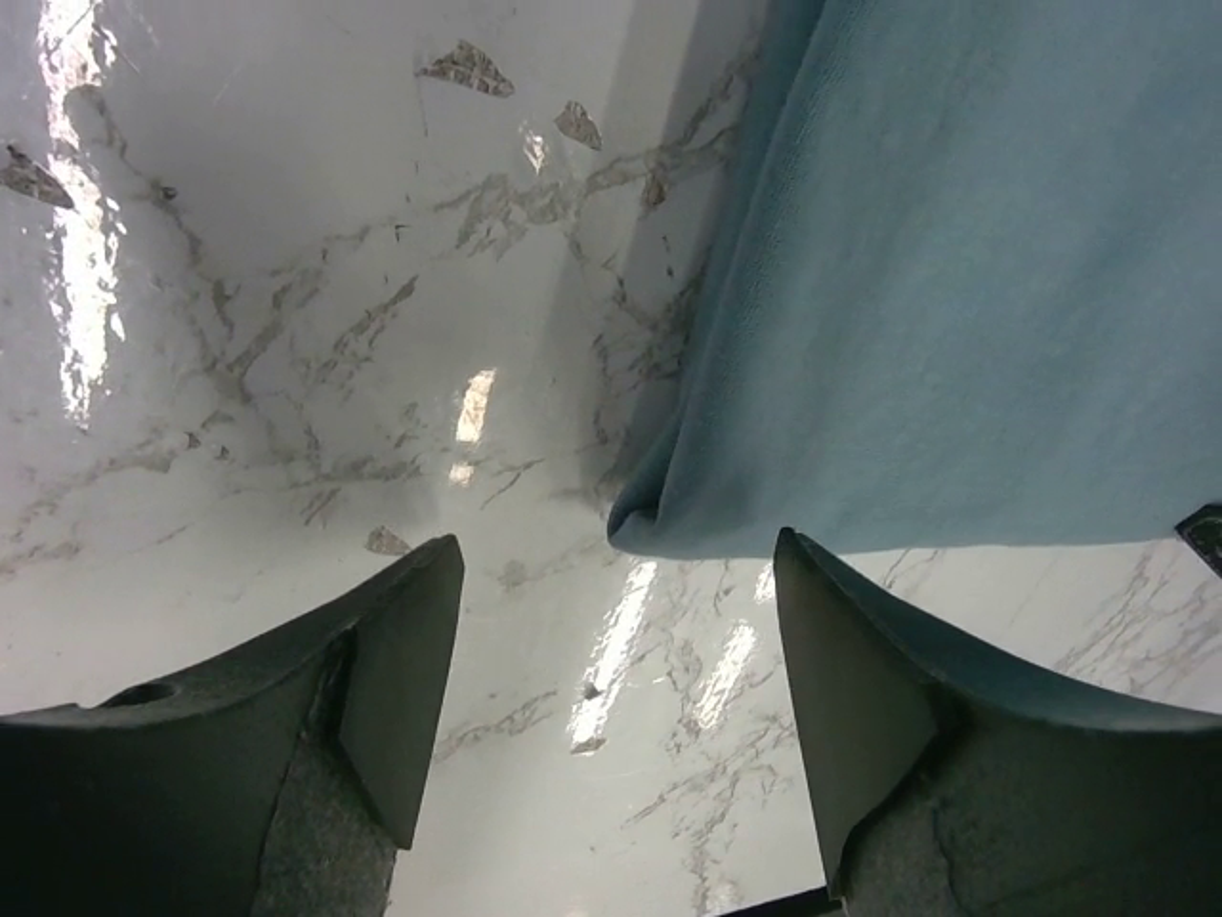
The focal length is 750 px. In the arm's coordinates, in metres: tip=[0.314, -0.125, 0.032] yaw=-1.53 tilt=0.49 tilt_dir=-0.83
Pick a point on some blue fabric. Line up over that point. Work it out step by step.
Blue fabric: at (957, 335)
Where the gripper would land: (573, 490)
Error right in the image: about 0.083 m
Error up in the image: about 0.031 m
Image right, in the arm's axes = (cos(yaw), sin(yaw)) = (cos(-1.53), sin(-1.53)) = (0.041, -0.999)
Image up, in the arm's axes = (-sin(yaw), cos(yaw)) = (0.999, 0.041)
Move = error right * image right + error up * image up = 0.083 * (0.041, -0.999) + 0.031 * (0.999, 0.041) = (0.034, -0.082) m
New position = tip + move = (0.314, -0.125) + (0.034, -0.082) = (0.348, -0.207) m
Length of the move = sqrt(0.034^2 + (-0.082)^2) = 0.089 m
Lined up to begin with (within 0.02 m)? 0.089 >= 0.02, so no
